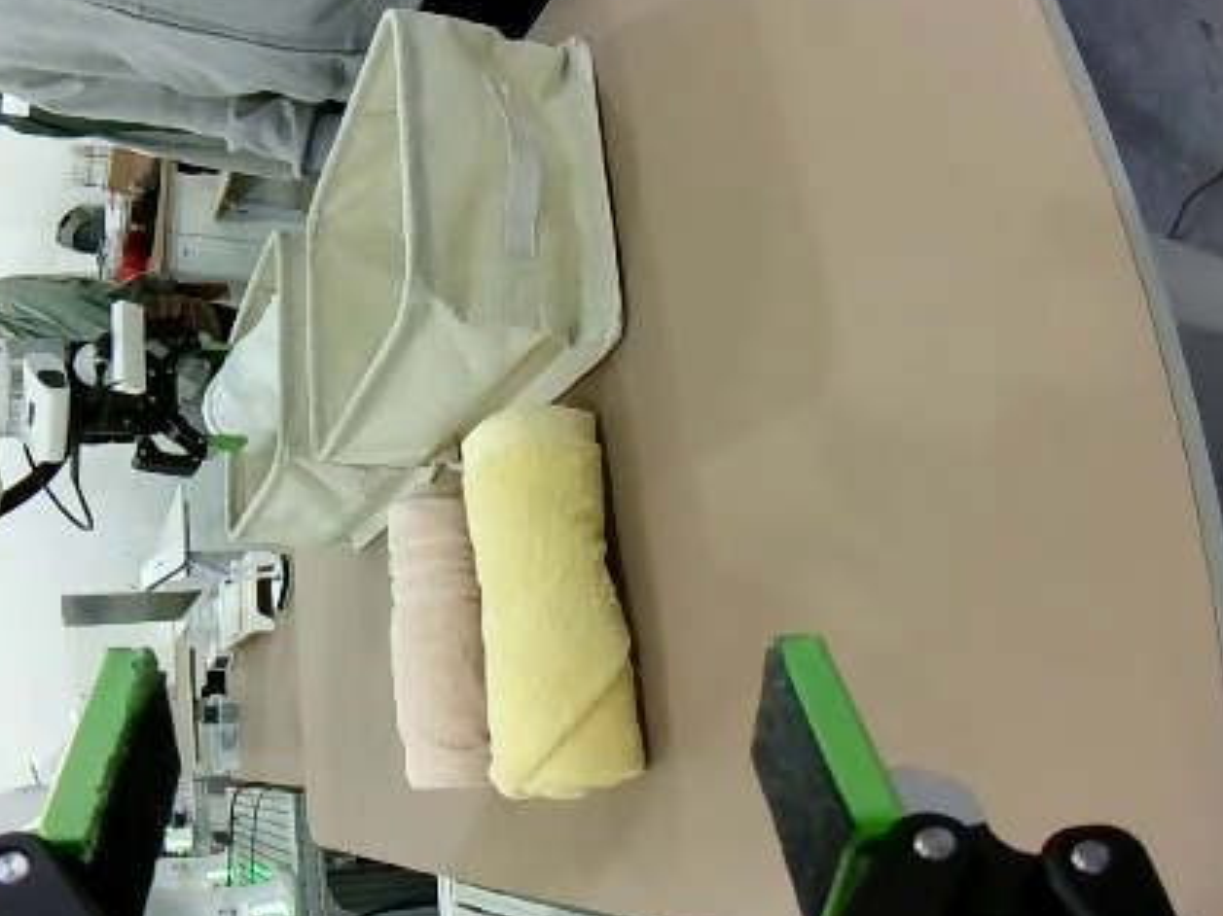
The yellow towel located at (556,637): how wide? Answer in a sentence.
My estimate is 7.5cm.
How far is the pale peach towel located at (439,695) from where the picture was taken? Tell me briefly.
Depth: 68.1cm.
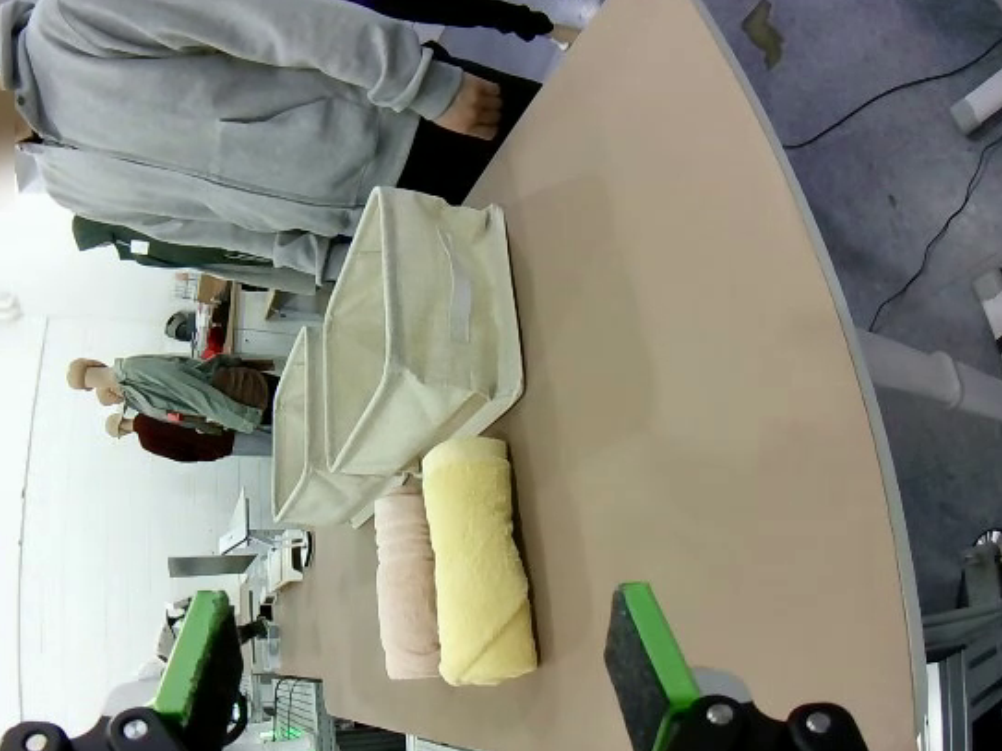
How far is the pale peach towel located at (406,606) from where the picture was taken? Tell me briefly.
Depth: 68.8cm.
